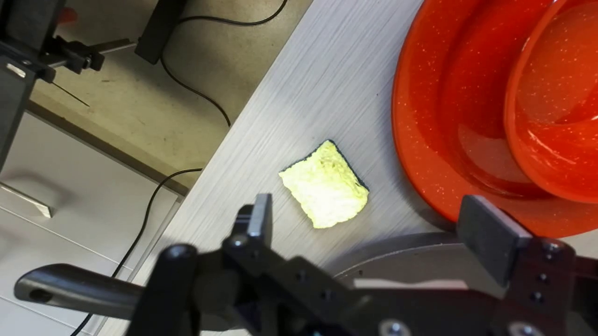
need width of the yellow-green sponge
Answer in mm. 52 millimeters
